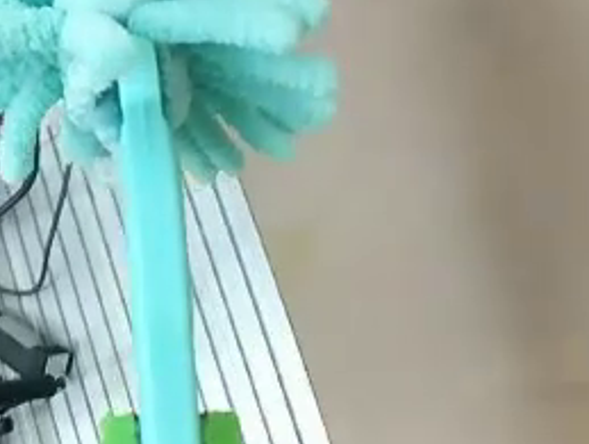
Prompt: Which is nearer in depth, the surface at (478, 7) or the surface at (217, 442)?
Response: The surface at (217, 442) is closer to the camera.

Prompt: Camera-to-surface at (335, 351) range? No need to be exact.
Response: It's about 22 in away.

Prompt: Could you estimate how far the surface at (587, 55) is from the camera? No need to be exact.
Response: It's about 19 in away.

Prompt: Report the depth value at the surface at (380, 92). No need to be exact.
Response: Around 22 in.

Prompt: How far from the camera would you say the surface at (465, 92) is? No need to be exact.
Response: 21 in.

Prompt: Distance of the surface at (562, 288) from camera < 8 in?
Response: No.

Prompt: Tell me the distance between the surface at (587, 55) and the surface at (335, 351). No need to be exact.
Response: About 10 in, straight-line.

